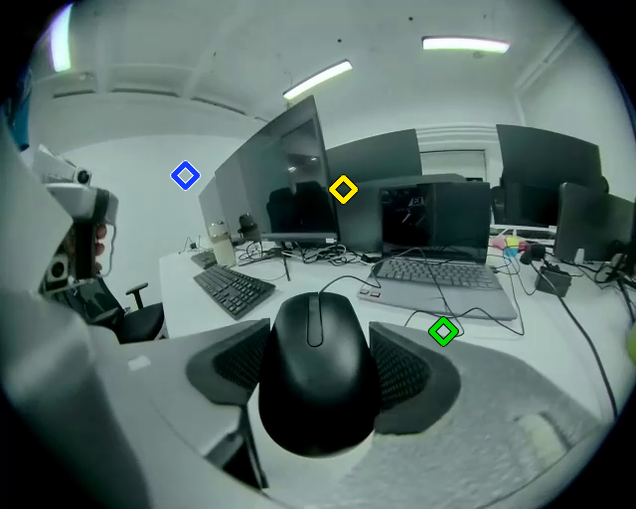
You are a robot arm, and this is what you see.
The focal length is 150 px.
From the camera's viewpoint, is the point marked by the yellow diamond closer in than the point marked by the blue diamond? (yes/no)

yes

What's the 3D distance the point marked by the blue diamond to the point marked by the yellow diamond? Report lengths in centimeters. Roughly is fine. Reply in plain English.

255 cm or so.

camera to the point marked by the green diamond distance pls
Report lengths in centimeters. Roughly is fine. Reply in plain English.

Looks like 17 cm.

